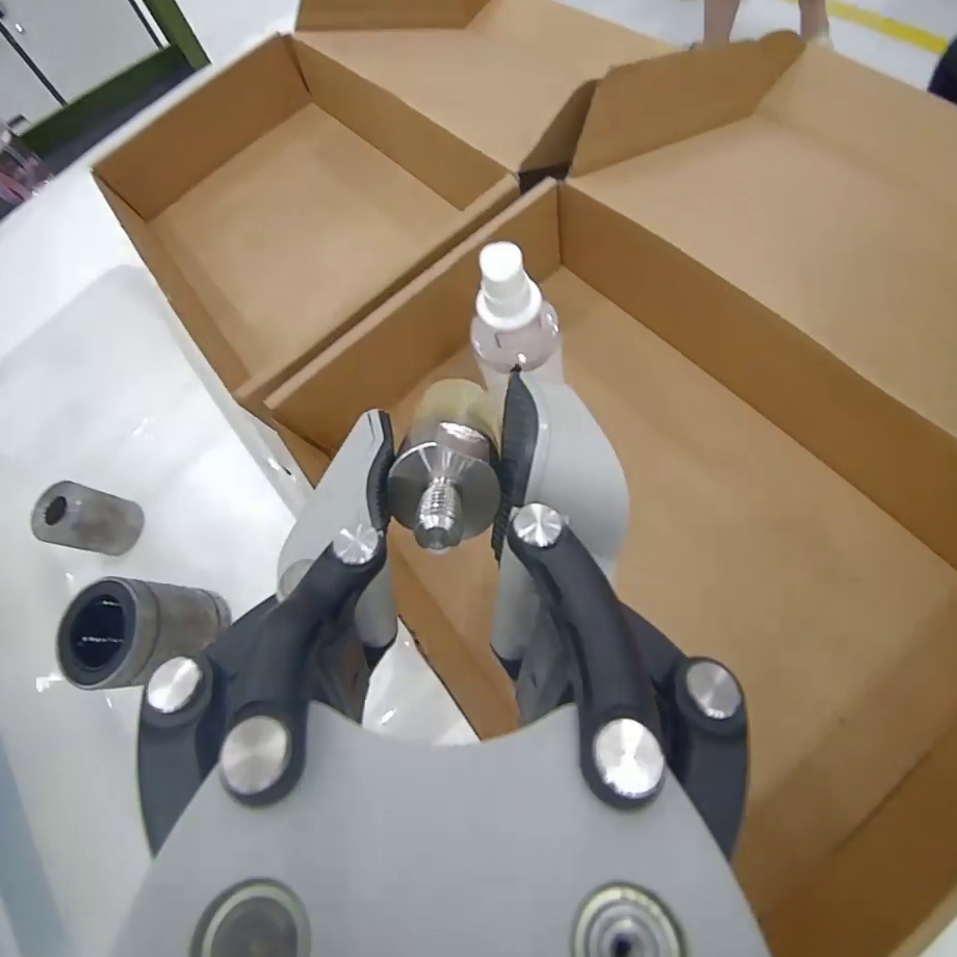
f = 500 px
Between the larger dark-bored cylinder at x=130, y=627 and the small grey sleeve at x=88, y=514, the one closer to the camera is the larger dark-bored cylinder.
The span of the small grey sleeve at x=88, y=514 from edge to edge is 3.8 cm.
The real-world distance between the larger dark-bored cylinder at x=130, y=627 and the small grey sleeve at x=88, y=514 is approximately 10.5 cm.
